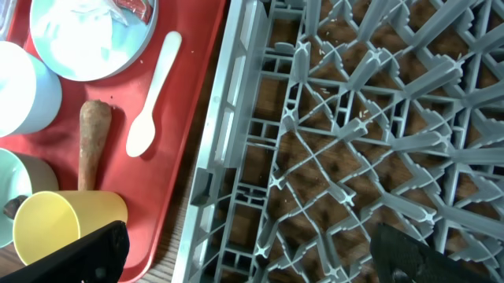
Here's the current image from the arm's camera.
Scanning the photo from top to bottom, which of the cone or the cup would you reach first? The cone.
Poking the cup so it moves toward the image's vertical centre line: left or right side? Left.
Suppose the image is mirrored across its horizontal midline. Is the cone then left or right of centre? Left.
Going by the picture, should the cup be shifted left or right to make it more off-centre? Left.
